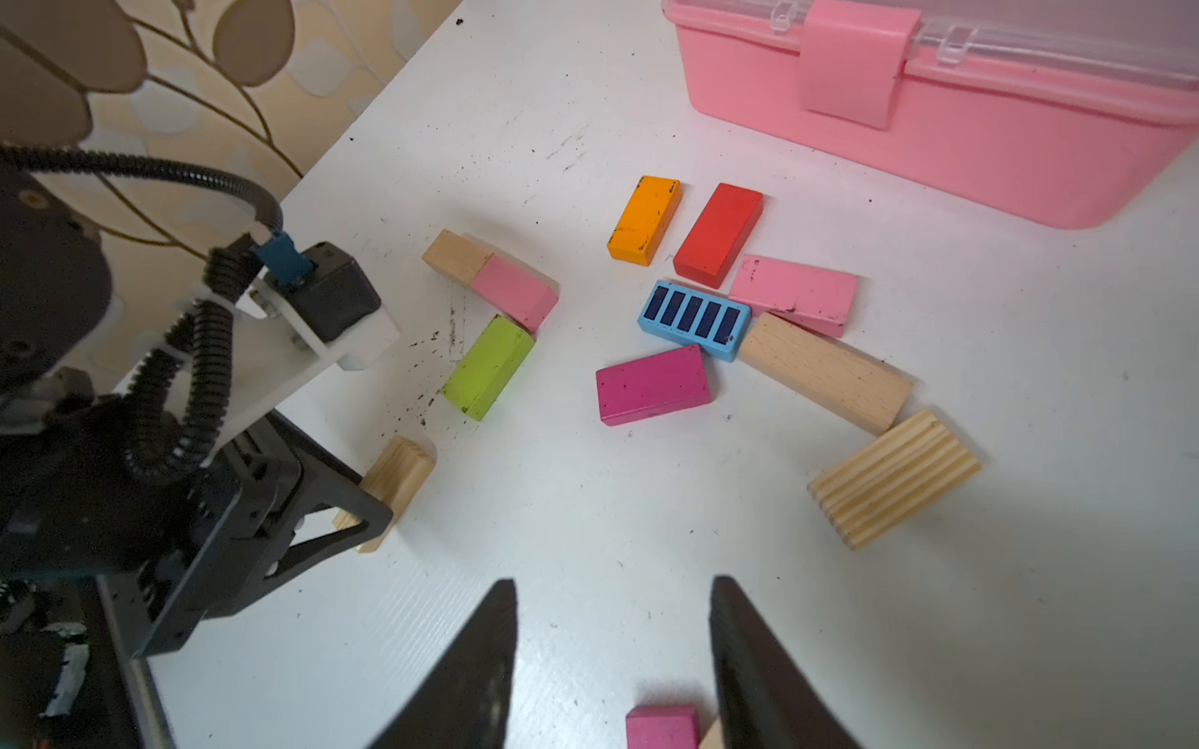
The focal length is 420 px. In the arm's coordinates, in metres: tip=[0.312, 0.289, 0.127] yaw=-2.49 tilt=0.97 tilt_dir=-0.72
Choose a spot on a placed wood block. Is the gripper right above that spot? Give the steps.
Placed wood block: pixel (705, 256)
Going straight down, the gripper lands at: (680, 605)
Offset right in the image ≈ 0.030 m
Offset up in the image ≈ 0.173 m
Image right, in the arm's axes = (cos(yaw), sin(yaw)) = (cos(-2.49), sin(-2.49)) = (-0.795, -0.606)
Image up, in the arm's axes = (-sin(yaw), cos(yaw)) = (0.606, -0.795)
Move = offset right × image right + offset up × image up = 0.030 × (-0.795, -0.606) + 0.173 × (0.606, -0.795) = (0.081, -0.156) m
Target = tip + move = (0.312, 0.289) + (0.081, -0.156) = (0.393, 0.133) m
Distance to move = √(0.081² + (-0.156)²) = 0.176 m
Lined up (within 0.02 m)? 0.176 ≥ 0.02, so no
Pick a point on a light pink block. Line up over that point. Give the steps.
Light pink block: pixel (805, 294)
Going straight down, the gripper lands at: (680, 605)
Offset right in the image ≈ 0.079 m
Offset up in the image ≈ 0.138 m
Image right, in the arm's axes = (cos(yaw), sin(yaw)) = (cos(-2.49), sin(-2.49)) = (-0.795, -0.606)
Image up, in the arm's axes = (-sin(yaw), cos(yaw)) = (0.606, -0.795)
Move = offset right × image right + offset up × image up = 0.079 × (-0.795, -0.606) + 0.138 × (0.606, -0.795) = (0.021, -0.158) m
Target = tip + move = (0.312, 0.289) + (0.021, -0.158) = (0.333, 0.131) m
Distance to move = √(0.021² + (-0.158)²) = 0.159 m
Lined up before the move (within 0.02 m)? 0.159 ≥ 0.02, so no
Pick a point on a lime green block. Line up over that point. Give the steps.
Lime green block: pixel (489, 365)
Going straight down, the gripper lands at: (680, 605)
Offset right in the image ≈ -0.110 m
Offset up in the image ≈ 0.124 m
Image right, in the arm's axes = (cos(yaw), sin(yaw)) = (cos(-2.49), sin(-2.49)) = (-0.795, -0.606)
Image up, in the arm's axes = (-sin(yaw), cos(yaw)) = (0.606, -0.795)
Move = offset right × image right + offset up × image up = -0.110 × (-0.795, -0.606) + 0.124 × (0.606, -0.795) = (0.163, -0.032) m
Target = tip + move = (0.312, 0.289) + (0.163, -0.032) = (0.475, 0.257) m
Distance to move = √(0.163² + (-0.032)²) = 0.166 m
Lined up before the move (within 0.02 m)? 0.166 ≥ 0.02, so no
